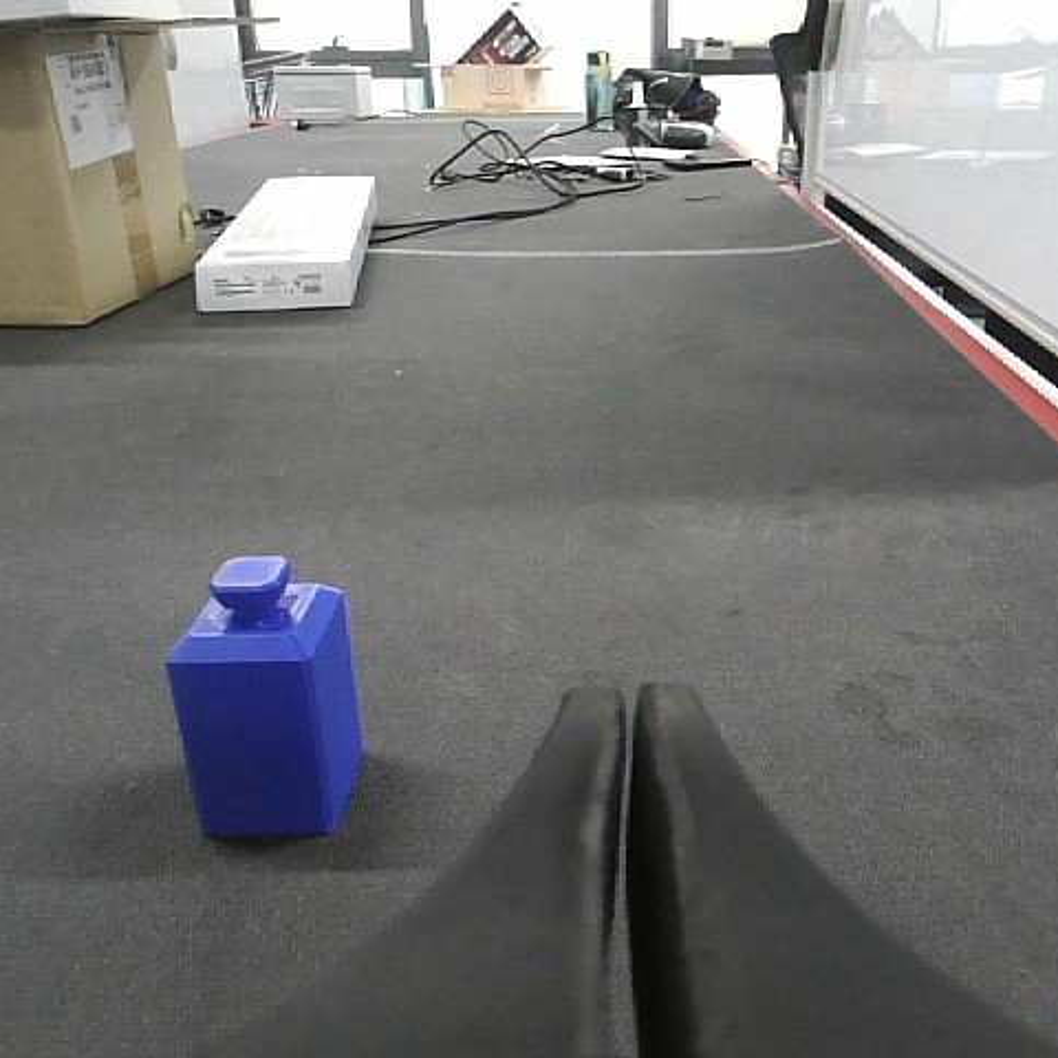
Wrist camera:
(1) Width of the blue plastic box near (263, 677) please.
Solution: About 0.060 metres.
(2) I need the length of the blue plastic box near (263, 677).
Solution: About 0.093 metres.
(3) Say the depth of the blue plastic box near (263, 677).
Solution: About 0.343 metres.
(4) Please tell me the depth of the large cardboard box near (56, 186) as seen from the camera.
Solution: About 0.925 metres.
